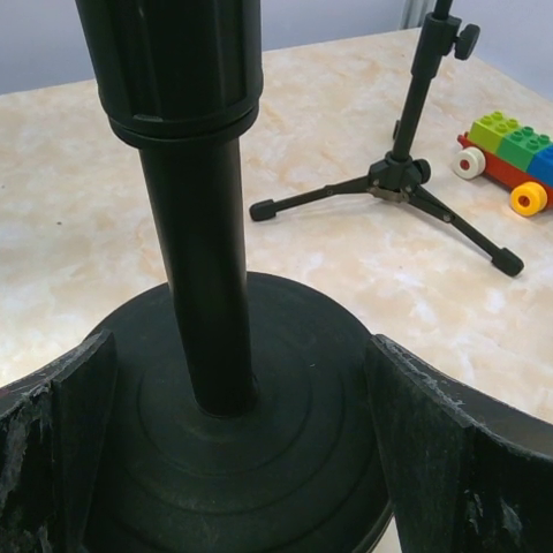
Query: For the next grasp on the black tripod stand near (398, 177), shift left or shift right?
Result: right
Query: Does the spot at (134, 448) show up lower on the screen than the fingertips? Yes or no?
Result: yes
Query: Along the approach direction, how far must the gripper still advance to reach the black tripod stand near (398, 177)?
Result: approx. 250 mm
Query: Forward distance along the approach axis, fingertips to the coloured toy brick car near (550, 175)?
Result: approx. 254 mm
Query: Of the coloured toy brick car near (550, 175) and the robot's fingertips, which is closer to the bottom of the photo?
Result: the robot's fingertips
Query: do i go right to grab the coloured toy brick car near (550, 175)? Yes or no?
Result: yes
